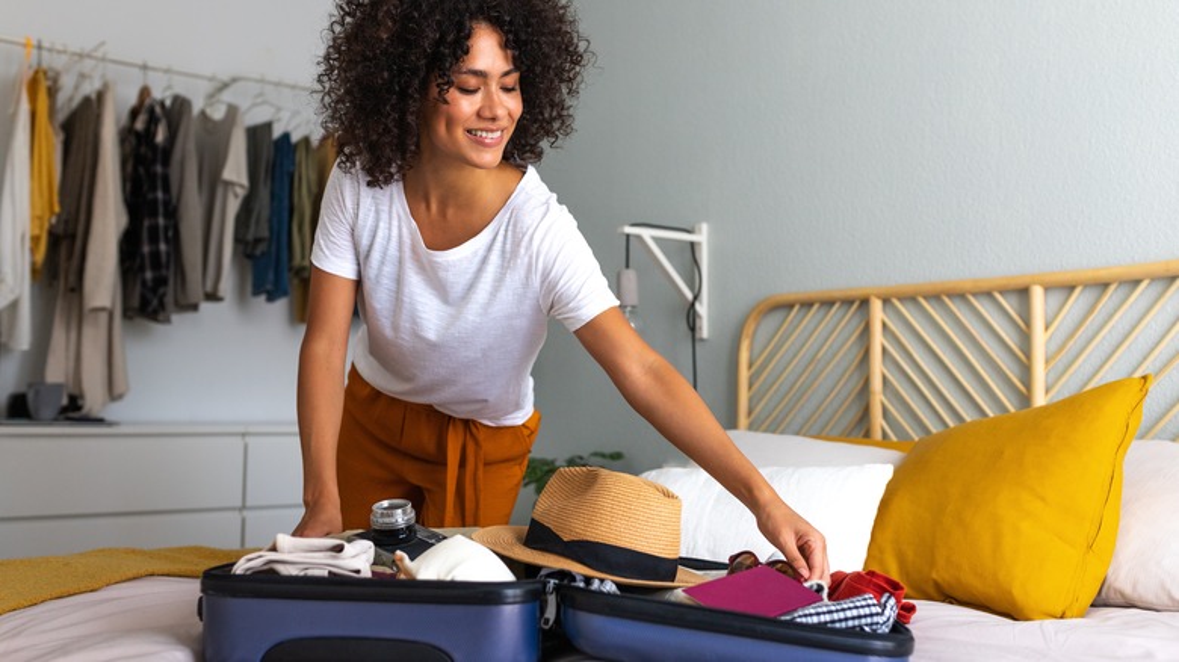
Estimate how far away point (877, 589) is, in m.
1.194
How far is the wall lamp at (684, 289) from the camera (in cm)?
317.6
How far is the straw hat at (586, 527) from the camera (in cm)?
120.6
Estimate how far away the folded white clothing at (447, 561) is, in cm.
99.0
